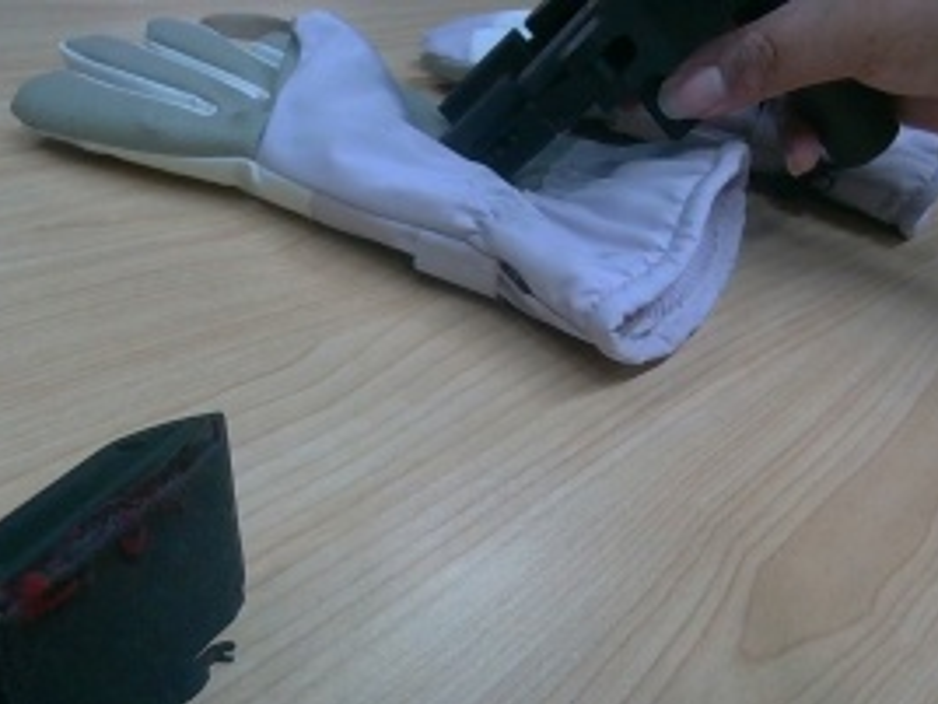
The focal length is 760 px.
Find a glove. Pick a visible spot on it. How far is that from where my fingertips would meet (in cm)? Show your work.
Where the fingertips would meet: at (604, 464), depth ≈ 11.2 cm
Glove: at (253, 103), depth ≈ 25.1 cm
Ahead = object depth - fingertip depth = 25.1 - 11.2 = 13.9 cm
Right of the fingertips ≈ -10.3 cm
Down from the fingertips ≈ -11.2 cm
Total distance = √(ahead² + right² + down²) = √(13.9² + (-10.3)² + (-11.2)²) = 20.6 cm
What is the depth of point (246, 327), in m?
0.20
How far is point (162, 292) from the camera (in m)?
0.21
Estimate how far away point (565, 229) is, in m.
0.21
